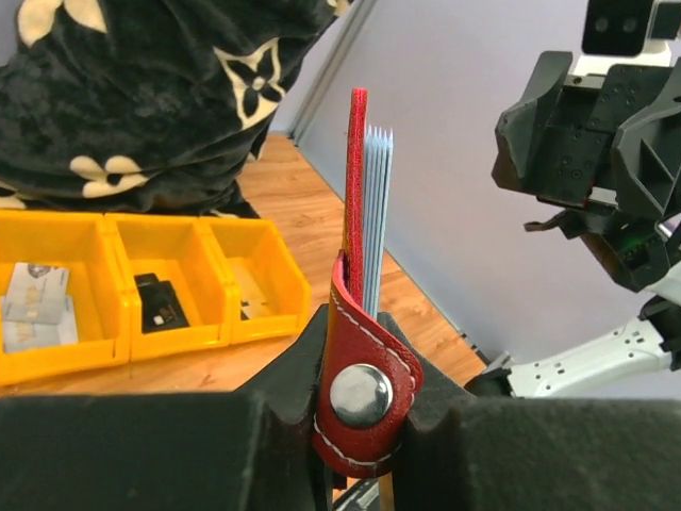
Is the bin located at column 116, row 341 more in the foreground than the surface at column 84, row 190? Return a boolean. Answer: true
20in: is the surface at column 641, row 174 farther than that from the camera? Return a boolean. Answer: false
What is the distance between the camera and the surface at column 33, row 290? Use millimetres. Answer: Roughly 531mm.
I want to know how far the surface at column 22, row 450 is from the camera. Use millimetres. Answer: Approximately 32mm.
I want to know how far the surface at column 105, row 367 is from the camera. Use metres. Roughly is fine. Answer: Maybe 0.52m.
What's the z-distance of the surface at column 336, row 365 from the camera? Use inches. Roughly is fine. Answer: It's roughly 3in from the lens.
